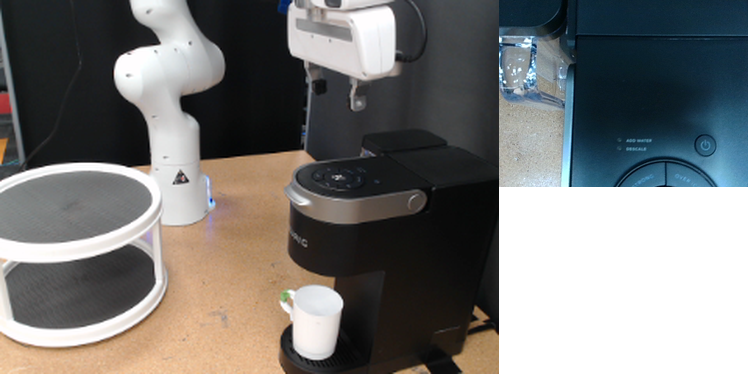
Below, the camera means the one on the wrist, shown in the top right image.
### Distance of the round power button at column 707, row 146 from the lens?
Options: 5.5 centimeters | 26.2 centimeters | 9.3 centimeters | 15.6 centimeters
15.6 centimeters

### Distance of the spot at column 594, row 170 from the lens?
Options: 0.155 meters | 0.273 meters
0.155 meters

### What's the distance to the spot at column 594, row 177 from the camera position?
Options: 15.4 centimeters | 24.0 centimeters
15.4 centimeters

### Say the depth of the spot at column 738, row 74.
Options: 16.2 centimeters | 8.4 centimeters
16.2 centimeters

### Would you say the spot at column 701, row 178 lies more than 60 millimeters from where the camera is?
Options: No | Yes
Yes

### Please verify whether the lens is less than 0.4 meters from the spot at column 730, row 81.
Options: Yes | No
Yes

